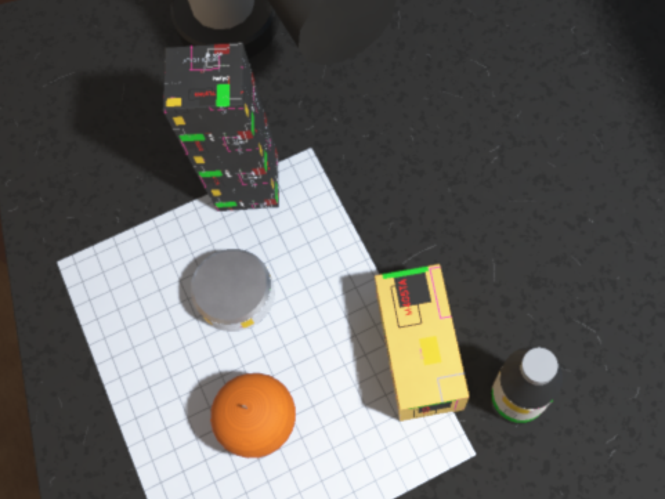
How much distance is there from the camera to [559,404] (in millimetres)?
784

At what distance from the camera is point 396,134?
918 mm

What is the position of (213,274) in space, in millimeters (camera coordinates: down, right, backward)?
(27, -125, -833)

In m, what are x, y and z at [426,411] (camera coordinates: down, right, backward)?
(0.160, 0.093, -0.760)

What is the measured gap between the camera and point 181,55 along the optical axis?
0.721 meters

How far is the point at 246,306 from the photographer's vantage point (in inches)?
32.16

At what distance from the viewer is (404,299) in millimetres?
769

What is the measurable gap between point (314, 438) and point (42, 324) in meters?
0.324

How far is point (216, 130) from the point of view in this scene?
73.6 cm

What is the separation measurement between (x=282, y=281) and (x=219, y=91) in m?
0.240

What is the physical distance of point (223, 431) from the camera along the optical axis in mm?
740

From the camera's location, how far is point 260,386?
74.8cm

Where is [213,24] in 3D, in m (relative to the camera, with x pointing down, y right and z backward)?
(-0.267, -0.140, -0.944)

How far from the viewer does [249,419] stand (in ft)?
2.401

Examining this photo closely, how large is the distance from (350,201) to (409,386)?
248mm
